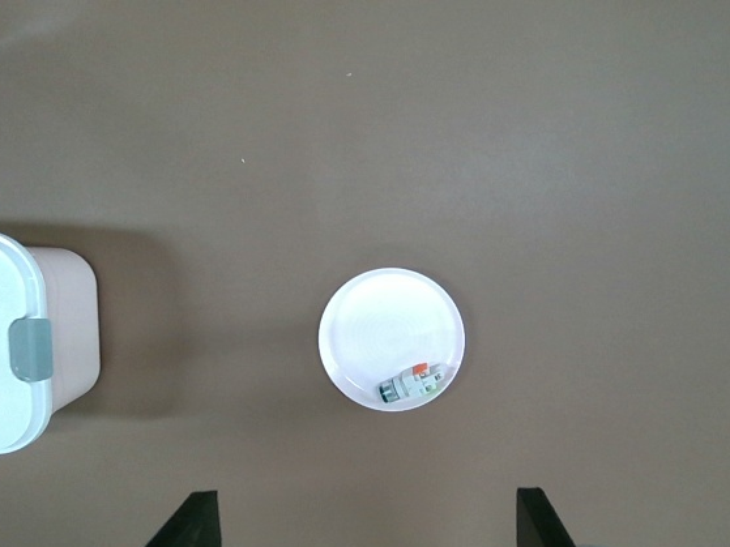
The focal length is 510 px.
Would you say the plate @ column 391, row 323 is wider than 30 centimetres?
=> No
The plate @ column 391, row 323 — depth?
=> I'd say 65.1 centimetres.
